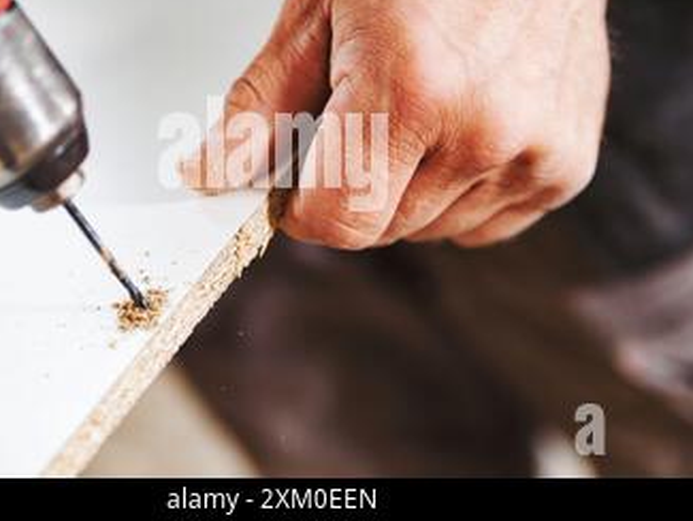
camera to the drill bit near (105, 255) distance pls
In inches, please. 18.9in
